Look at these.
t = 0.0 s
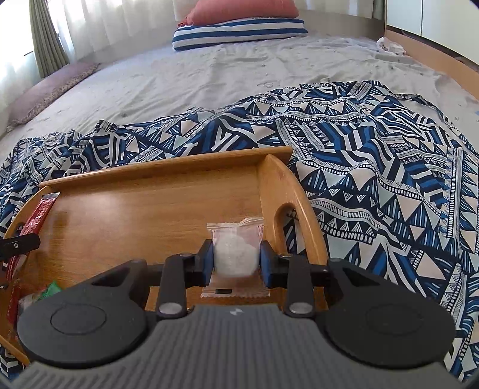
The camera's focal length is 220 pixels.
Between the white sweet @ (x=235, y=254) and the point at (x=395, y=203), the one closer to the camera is the white sweet @ (x=235, y=254).
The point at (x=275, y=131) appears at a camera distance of 298 mm.
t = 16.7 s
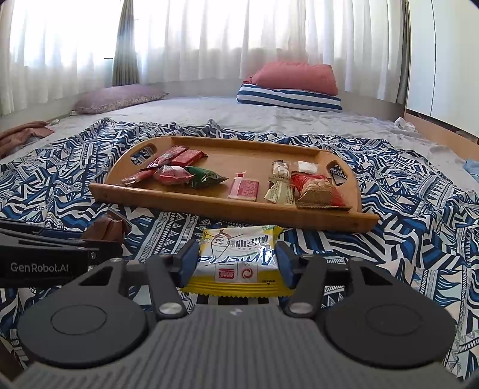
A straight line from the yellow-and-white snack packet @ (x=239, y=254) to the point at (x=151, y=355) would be 97 mm long.
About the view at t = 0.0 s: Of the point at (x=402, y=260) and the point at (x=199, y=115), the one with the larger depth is the point at (x=199, y=115).
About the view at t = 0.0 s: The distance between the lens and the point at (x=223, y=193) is 223 mm.
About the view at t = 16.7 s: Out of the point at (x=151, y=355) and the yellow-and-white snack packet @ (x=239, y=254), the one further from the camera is the yellow-and-white snack packet @ (x=239, y=254).
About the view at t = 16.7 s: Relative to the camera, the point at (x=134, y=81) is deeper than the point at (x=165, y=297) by 1510 mm.
